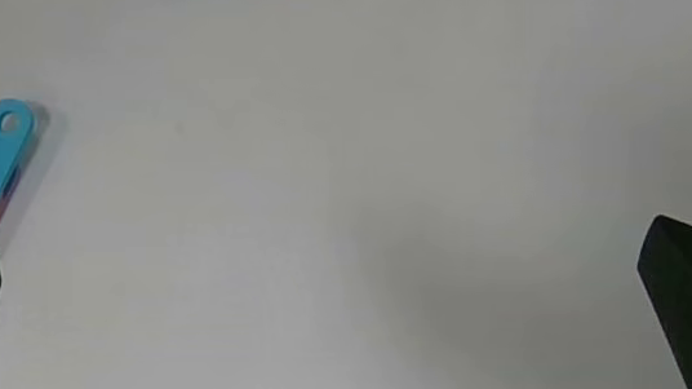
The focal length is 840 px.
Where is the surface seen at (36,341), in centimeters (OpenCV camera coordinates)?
(-12.4, 5.8, 32.1)

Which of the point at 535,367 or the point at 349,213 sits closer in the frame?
the point at 535,367

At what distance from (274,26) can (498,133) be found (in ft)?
0.323

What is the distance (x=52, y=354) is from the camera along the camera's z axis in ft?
1.047

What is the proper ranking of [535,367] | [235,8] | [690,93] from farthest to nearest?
[235,8] > [690,93] > [535,367]

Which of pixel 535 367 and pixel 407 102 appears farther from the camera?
pixel 407 102

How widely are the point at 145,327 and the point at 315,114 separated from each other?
0.106 metres

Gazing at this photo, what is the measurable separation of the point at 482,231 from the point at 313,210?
2.48 inches

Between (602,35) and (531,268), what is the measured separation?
0.298 feet

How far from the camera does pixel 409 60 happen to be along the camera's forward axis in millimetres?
334

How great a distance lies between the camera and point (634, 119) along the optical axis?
31.9cm

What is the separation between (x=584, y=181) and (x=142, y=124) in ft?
0.561

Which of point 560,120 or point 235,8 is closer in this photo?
point 560,120

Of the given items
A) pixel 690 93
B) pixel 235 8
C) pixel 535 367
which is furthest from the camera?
pixel 235 8

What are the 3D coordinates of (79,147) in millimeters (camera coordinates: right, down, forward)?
(-110, -19, 340)

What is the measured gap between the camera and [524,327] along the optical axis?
0.996 feet

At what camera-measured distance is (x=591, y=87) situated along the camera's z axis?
12.76 inches

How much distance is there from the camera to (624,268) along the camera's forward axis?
0.306 m

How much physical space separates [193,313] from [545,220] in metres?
0.135

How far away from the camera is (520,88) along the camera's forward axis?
1.072 ft

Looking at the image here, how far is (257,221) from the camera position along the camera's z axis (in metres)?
0.324

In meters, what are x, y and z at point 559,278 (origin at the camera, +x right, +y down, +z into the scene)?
(0.075, 0.031, 0.307)

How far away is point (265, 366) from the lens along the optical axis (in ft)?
1.014
